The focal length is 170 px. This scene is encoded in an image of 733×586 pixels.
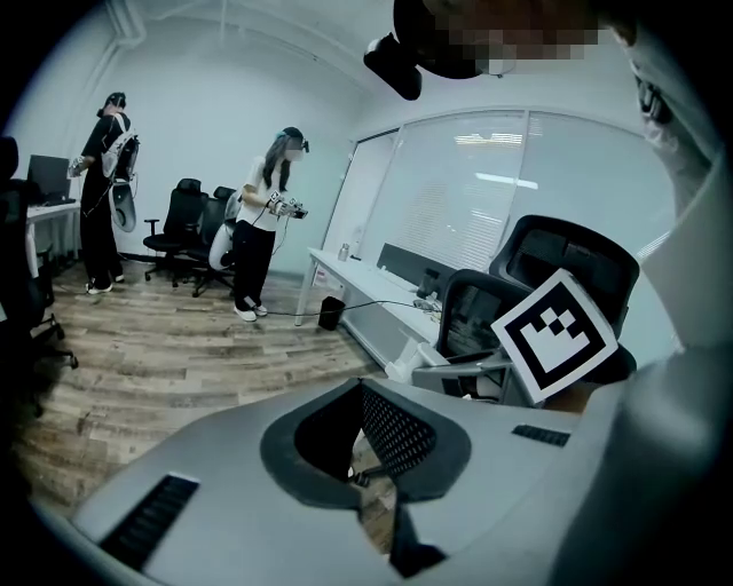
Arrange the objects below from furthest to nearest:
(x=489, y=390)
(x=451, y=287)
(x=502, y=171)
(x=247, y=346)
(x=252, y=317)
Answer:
(x=252, y=317)
(x=247, y=346)
(x=502, y=171)
(x=451, y=287)
(x=489, y=390)

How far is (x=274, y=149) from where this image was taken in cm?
97.3

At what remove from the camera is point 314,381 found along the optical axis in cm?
112.1

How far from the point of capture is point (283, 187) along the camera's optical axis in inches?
47.37

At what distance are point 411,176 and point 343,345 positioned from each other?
5.729 feet

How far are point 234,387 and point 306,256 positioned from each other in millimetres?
2156

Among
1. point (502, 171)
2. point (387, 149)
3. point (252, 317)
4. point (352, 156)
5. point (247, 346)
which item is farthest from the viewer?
point (352, 156)

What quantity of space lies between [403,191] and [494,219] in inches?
34.29

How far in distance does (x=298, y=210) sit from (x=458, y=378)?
1445 millimetres

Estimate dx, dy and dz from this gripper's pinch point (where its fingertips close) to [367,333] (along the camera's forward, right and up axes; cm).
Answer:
(166.5, 1.7, -36.0)

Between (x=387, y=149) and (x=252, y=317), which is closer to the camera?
(x=252, y=317)

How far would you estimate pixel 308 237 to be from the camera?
250.8 cm

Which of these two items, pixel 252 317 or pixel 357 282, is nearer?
pixel 357 282

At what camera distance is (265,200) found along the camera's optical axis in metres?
1.020

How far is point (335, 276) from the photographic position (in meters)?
1.101

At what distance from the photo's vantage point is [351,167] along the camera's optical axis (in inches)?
88.54

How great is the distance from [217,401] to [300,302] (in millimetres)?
1049

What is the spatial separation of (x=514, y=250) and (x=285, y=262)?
271.3cm

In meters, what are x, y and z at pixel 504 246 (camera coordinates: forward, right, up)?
(0.360, 0.354, 0.120)

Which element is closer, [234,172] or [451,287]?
[451,287]

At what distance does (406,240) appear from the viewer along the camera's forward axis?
1423mm

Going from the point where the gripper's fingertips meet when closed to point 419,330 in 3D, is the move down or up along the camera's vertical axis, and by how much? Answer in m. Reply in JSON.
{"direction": "down", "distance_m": 0.079}

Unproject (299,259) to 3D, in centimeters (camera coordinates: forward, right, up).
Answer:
(259.3, -102.1, 54.9)

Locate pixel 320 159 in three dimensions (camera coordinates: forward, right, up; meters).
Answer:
(2.080, -0.639, 1.938)

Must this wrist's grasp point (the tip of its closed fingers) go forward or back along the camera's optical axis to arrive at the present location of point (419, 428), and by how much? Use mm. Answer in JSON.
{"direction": "back", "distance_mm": 48}

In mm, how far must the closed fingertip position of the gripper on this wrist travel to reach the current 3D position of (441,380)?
89

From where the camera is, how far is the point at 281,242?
2333 millimetres
